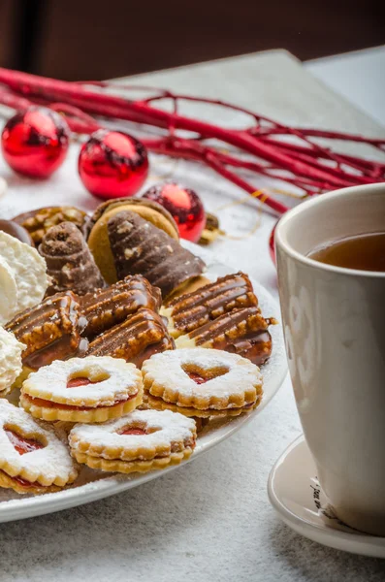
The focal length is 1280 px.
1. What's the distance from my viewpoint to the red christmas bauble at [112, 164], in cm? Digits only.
63.9
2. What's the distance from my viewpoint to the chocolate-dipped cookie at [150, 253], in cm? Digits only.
50.9
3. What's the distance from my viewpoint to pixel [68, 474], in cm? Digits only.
38.7
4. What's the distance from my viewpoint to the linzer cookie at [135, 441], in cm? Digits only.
38.8
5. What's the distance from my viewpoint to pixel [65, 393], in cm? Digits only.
39.7
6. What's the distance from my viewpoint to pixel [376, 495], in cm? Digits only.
37.1
